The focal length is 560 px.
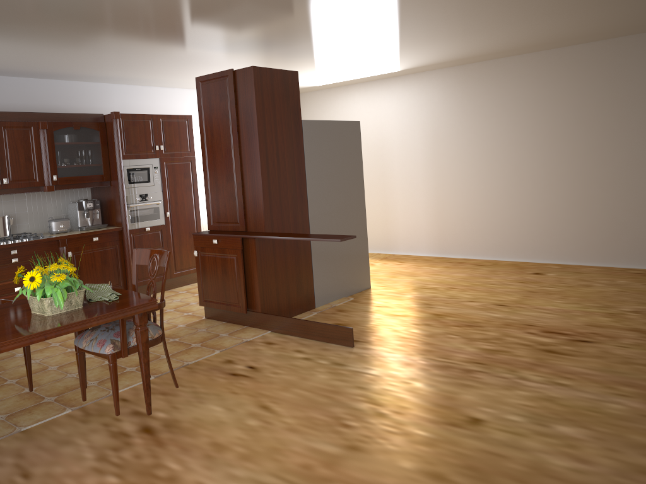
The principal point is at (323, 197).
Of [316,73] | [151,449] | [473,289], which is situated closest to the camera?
[151,449]

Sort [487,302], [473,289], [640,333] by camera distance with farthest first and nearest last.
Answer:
[473,289] > [487,302] > [640,333]

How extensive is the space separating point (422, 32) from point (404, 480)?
3.78 meters

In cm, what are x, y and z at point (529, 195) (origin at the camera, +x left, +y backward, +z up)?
(-245, -661, 3)

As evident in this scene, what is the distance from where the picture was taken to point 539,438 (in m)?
2.61

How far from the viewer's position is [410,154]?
24.9 feet

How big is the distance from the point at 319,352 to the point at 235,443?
1310 millimetres

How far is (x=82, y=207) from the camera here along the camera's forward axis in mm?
5871

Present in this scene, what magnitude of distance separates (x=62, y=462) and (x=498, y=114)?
5760 millimetres

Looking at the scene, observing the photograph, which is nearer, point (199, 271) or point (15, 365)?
point (15, 365)

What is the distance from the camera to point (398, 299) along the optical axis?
5356 millimetres

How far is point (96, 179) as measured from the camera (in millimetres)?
5894

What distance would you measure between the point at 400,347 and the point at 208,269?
188 cm

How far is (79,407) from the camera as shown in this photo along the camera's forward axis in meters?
3.33

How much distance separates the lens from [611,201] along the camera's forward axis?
19.9ft

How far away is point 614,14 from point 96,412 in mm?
4996

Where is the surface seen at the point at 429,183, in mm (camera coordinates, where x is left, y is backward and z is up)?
(-1425, -7432, 183)

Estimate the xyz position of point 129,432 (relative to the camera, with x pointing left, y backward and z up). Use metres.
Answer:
(1.03, -2.97, -1.25)

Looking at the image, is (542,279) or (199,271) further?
(542,279)

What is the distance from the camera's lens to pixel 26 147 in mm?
5345

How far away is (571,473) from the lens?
2.32 metres

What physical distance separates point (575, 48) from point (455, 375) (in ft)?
14.2

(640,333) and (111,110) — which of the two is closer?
(640,333)
